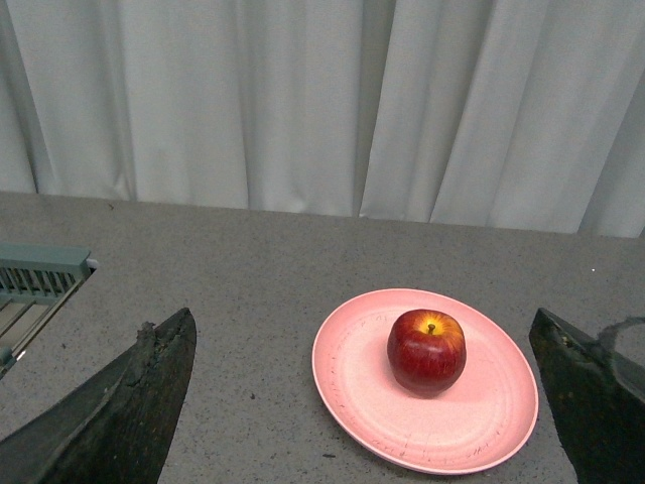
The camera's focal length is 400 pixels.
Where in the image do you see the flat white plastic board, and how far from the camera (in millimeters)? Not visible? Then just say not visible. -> not visible
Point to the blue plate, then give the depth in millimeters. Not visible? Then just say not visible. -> not visible
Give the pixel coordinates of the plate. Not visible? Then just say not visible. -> (354,373)
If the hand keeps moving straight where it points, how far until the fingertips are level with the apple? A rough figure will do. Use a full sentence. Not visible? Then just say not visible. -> The forward distance from the fingertips along the approach axis to the apple is 196 mm.
